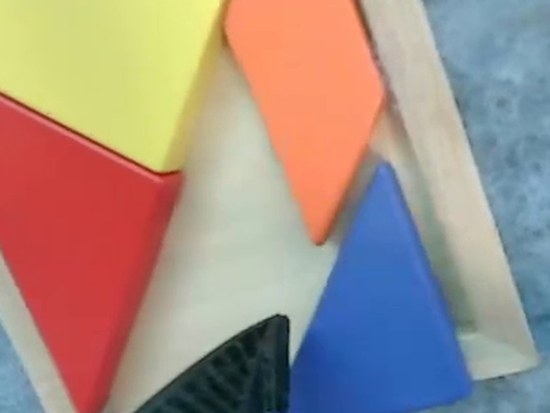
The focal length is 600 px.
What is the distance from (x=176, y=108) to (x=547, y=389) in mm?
97

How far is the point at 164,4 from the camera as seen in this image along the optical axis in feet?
0.406

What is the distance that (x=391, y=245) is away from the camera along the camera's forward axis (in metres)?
0.117

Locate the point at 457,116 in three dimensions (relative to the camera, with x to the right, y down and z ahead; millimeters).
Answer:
(35, -17, 112)

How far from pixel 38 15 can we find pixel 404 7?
0.250ft

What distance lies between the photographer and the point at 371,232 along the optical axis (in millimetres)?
118

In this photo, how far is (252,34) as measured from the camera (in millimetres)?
120

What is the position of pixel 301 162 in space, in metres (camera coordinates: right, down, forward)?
(0.005, -0.009, 0.121)

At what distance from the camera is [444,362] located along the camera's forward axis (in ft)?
0.370

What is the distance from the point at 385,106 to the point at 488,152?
23mm

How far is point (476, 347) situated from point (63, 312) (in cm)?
9.5

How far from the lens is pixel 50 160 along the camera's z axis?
0.458ft

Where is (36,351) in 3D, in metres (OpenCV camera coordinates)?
(-0.058, 0.036, 0.155)

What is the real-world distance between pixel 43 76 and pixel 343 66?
0.213 ft

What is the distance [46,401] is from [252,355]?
0.241ft

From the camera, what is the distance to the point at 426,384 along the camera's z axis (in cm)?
11.4

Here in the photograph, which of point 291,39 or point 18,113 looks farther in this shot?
point 18,113

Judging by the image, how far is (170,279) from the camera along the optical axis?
14.7 cm

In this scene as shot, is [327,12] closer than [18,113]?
Yes

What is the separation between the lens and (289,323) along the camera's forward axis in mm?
139
